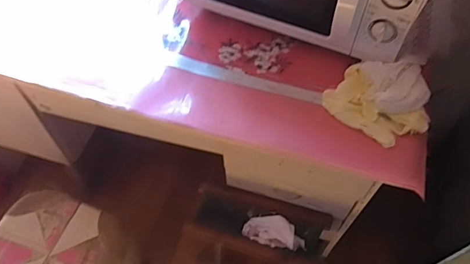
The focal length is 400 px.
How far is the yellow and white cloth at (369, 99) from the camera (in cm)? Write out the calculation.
Endpoints: (321, 97), (429, 97)
Physical size ~ 20.2 cm
Apparent size = 429 - 321 = 108 px
Depth = focal length * physical size / apparent size = 400 * 20.2 / 108 = 74.8 cm
